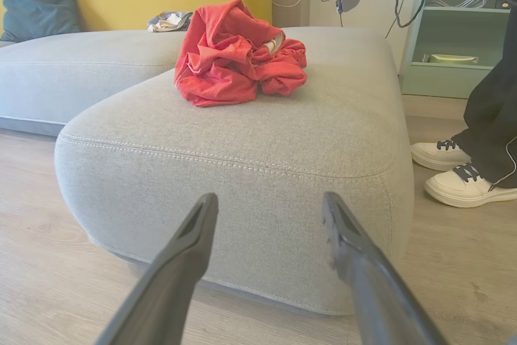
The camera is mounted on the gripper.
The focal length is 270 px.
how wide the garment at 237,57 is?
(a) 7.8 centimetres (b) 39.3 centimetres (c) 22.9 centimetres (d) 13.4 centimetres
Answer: (d) 13.4 centimetres
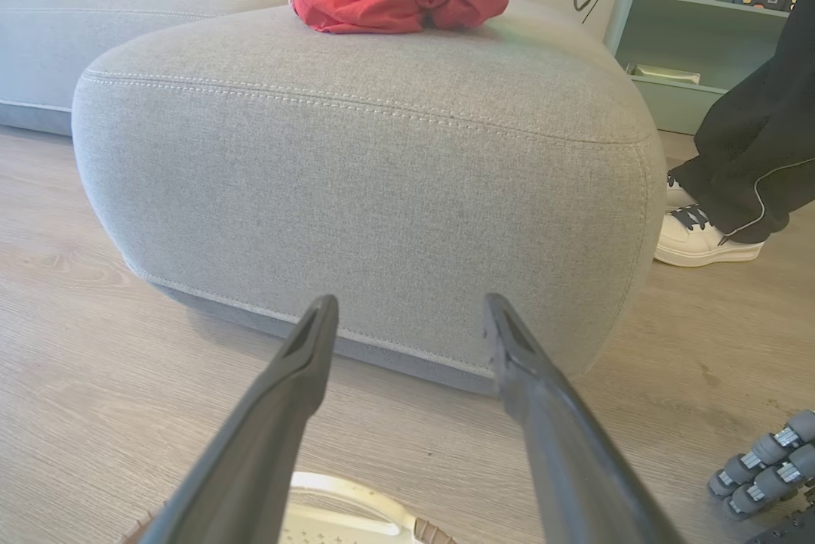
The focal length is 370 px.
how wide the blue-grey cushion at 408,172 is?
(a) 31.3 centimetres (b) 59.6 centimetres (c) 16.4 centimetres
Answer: (a) 31.3 centimetres
